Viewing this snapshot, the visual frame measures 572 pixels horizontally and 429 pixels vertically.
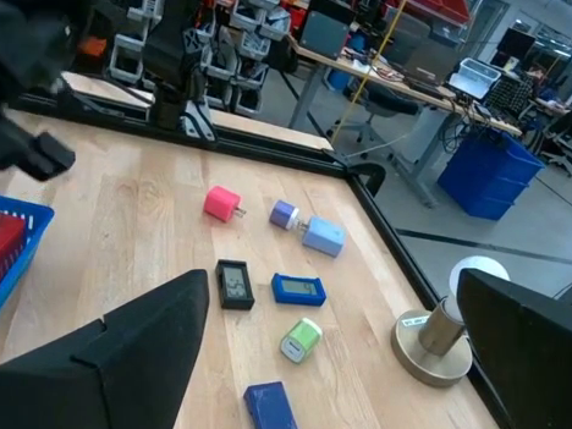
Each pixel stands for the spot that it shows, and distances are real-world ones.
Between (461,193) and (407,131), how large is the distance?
0.706 m

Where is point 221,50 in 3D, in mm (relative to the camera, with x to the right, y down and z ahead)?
(-354, -905, 2185)

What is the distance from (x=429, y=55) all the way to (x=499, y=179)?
1.061m

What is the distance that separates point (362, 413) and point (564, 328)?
36.1 centimetres

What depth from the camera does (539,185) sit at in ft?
15.113

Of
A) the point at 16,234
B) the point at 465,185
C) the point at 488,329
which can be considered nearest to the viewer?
the point at 488,329

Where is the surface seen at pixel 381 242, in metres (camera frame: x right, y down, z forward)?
(0.160, 0.047, 0.656)

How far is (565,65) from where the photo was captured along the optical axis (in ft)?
15.853

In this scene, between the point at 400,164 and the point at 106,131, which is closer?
the point at 106,131

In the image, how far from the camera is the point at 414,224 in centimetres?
264.4

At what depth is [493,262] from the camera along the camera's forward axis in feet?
1.292

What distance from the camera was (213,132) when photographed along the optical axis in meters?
0.696

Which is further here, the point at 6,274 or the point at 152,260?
the point at 152,260

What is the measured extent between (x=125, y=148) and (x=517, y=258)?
296.5 centimetres

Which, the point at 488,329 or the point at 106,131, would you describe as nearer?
the point at 488,329

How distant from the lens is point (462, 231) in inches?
111.53

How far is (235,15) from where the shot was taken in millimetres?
2010

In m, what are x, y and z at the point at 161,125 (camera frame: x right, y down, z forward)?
(-0.204, -0.147, 0.653)

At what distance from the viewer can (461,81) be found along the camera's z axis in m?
2.635

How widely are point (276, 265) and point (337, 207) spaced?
0.225m

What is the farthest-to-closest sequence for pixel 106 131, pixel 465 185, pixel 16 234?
1. pixel 465 185
2. pixel 106 131
3. pixel 16 234

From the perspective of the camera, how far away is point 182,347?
8.8 centimetres

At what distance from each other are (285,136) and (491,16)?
17.504 ft
